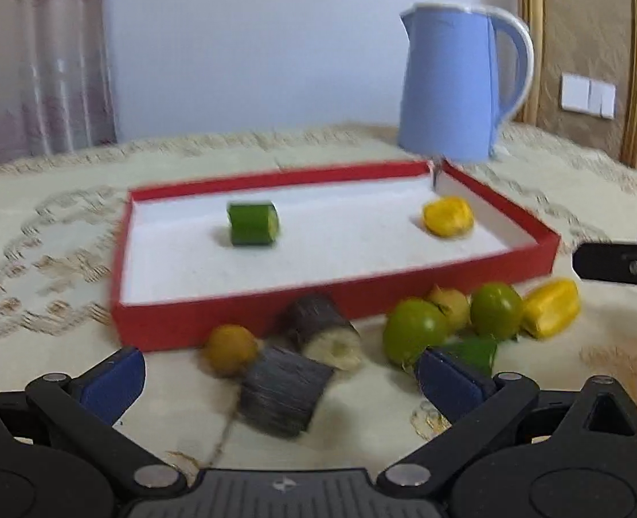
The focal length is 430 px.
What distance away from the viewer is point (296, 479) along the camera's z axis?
0.196ft

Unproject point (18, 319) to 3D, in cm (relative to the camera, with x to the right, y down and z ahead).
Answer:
(-19.8, 4.2, 23.3)

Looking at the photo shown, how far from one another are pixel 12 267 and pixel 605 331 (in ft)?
1.482

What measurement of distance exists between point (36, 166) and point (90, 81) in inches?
32.10

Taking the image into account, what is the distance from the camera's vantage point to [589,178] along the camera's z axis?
1.837ft

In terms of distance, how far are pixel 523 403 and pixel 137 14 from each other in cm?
142.6

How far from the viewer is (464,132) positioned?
0.574 m

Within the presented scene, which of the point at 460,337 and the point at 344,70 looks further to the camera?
the point at 344,70

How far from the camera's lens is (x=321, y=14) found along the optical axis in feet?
3.565

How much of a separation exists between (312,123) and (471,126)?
0.748 metres

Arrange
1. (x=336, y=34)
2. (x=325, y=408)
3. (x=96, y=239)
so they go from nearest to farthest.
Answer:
(x=325, y=408) < (x=96, y=239) < (x=336, y=34)

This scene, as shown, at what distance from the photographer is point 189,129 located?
1.279m

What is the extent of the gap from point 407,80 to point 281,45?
70.1cm

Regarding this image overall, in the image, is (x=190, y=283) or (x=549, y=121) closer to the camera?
(x=190, y=283)

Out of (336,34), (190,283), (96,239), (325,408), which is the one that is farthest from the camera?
(336,34)

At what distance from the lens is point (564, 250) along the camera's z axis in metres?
0.347

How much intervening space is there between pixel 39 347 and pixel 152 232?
15.9cm

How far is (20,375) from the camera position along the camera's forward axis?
0.191m

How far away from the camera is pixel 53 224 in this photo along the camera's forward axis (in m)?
0.367

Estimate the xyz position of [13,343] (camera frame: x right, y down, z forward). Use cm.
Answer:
(-18.7, 5.5, 21.3)

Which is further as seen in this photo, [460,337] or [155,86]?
[155,86]

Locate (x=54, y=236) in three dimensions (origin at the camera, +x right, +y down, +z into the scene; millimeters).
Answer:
(-242, -19, 342)

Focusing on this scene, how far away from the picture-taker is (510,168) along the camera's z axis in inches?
22.43
